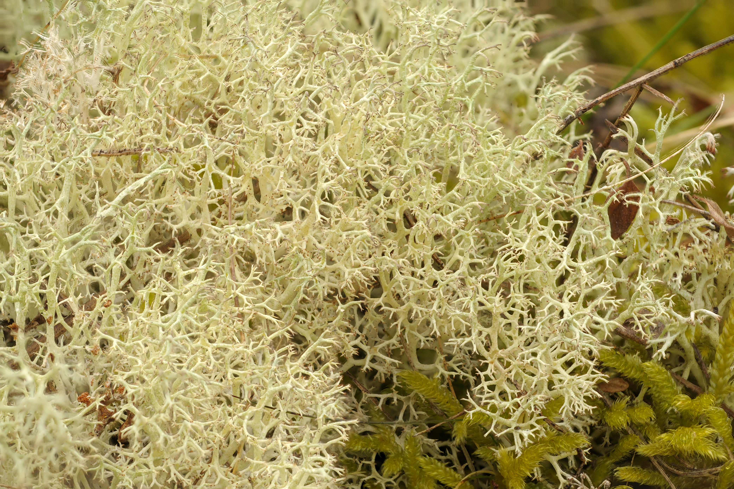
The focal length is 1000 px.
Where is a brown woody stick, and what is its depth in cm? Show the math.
Pixel: (620, 118)
Edge pixels: (589, 187), (641, 86)
Apparent size = √((641 - 589)² + (187 - 86)²) = 114 px
True size ≈ 1.5 cm
Depth = focal length × true size / apparent size = 1000 × 1.5 / 114 = 13.2 cm
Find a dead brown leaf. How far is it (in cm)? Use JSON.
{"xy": [623, 209], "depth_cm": 13.1}
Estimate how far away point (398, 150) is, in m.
0.124
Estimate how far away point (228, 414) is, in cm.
11.3
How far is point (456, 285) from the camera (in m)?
0.120
